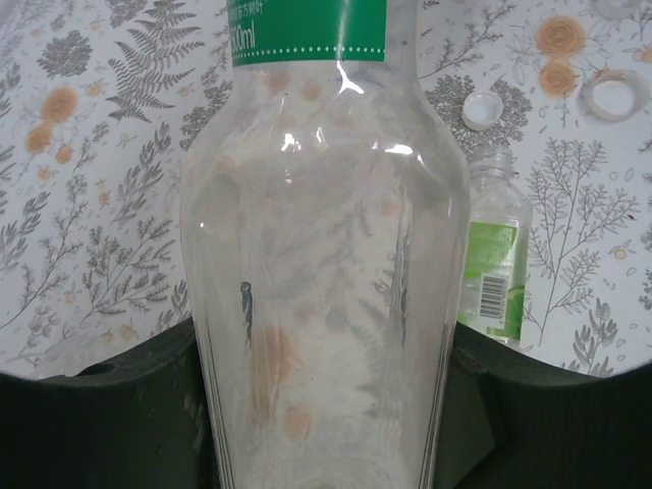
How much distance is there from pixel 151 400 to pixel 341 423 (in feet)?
0.124

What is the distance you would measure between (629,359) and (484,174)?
0.551ft

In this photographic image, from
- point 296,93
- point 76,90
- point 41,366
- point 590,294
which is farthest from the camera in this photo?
point 76,90

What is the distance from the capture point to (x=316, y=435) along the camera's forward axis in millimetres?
83

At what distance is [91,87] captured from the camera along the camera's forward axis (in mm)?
410

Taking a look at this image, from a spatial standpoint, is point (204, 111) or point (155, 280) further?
point (204, 111)

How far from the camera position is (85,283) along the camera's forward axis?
36.3 centimetres

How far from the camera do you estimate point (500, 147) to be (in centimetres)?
30.2

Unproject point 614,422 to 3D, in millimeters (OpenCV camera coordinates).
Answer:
(32, 19, 43)

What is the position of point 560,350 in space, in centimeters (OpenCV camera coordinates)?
(17.6, 7.8, 29.1)

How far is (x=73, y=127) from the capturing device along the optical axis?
0.402 metres

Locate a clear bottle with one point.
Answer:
(326, 234)

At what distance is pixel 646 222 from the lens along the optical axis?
30.0 cm

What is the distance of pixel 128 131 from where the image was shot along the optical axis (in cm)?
39.0

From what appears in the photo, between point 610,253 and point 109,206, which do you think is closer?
point 610,253

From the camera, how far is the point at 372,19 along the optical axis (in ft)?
0.218

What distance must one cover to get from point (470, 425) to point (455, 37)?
0.368 meters

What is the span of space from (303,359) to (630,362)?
0.309m
